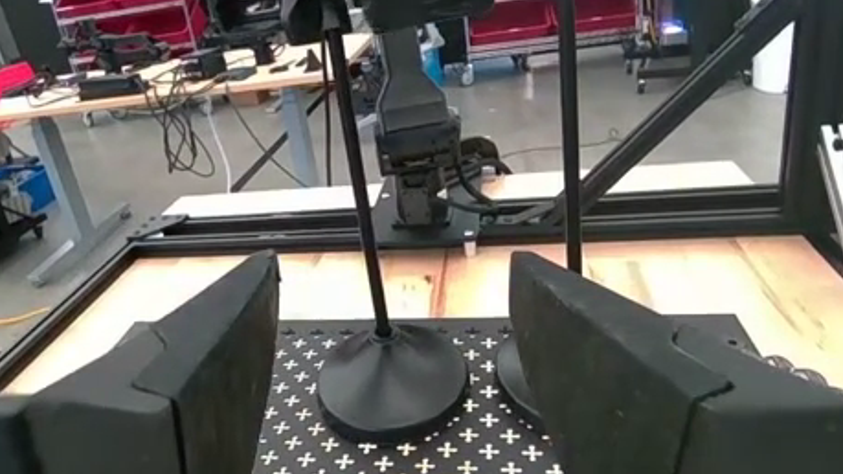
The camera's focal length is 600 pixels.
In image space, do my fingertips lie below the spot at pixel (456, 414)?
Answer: No.
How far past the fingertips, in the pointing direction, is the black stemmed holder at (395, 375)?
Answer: It's 11.0 inches.
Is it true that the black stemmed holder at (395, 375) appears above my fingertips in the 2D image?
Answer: No.
